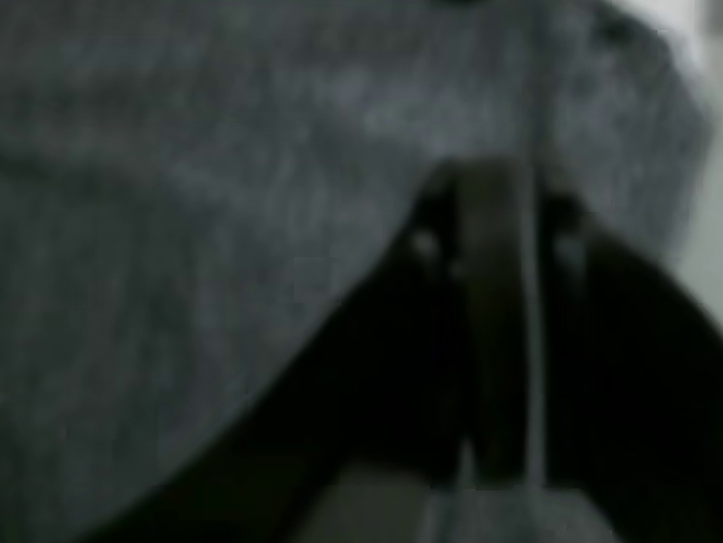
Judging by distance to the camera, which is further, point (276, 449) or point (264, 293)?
point (264, 293)

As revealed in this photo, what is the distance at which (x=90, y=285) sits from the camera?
0.209m

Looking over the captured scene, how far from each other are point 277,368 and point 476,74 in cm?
9.7

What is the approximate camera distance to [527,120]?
0.712 ft

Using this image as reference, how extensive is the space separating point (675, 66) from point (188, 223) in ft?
0.471

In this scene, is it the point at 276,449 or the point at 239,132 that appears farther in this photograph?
the point at 239,132

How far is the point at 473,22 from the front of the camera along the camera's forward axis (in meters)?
0.222

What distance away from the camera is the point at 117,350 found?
0.675 ft

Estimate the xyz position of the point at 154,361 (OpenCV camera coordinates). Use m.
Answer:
(-0.049, 0.022, 0.205)

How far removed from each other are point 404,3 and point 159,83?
6.9cm

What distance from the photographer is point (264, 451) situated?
6.9cm

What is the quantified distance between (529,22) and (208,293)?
11.7 centimetres

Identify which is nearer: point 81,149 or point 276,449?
point 276,449

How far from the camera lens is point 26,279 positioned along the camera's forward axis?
210mm

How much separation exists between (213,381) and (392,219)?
6.0 cm

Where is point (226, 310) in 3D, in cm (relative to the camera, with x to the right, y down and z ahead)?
(-3.2, 1.0, 20.6)

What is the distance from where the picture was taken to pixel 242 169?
0.213m

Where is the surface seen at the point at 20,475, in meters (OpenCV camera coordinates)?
(-0.077, 0.047, 0.200)

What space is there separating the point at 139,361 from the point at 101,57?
0.080m

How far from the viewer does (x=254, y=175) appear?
0.213 m

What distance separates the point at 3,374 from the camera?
206 mm
